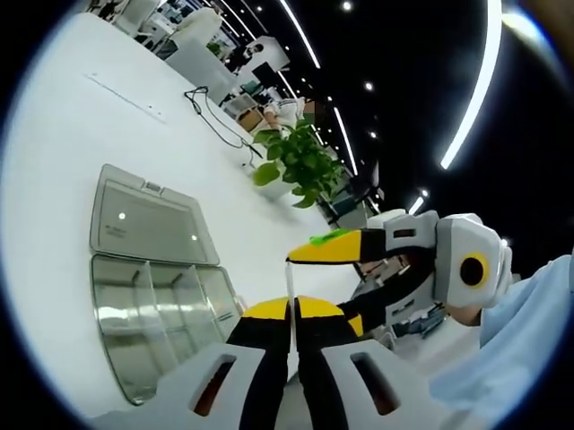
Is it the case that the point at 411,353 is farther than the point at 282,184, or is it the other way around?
the point at 411,353

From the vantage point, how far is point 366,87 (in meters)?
3.046

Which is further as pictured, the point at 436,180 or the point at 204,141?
the point at 436,180

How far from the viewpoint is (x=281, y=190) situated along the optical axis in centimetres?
68.9

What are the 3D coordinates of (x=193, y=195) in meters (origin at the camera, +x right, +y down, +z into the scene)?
(-0.182, -0.034, 0.317)

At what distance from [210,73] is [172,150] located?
0.830 metres

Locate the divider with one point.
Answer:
(287,287)

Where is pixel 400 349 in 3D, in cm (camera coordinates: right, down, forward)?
(138.8, 173.5, 164.2)

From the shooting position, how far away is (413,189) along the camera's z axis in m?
3.852

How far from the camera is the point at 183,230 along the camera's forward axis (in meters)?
0.218

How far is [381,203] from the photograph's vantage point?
16.806 feet

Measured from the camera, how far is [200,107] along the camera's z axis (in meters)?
0.621

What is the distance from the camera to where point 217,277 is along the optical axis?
20.7 cm

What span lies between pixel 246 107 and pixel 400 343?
13.420 ft

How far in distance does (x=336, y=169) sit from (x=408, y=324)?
2955 millimetres

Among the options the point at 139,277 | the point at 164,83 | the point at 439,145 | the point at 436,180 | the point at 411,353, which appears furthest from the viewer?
the point at 436,180

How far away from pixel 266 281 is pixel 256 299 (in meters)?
0.064

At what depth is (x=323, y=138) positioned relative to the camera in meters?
5.171
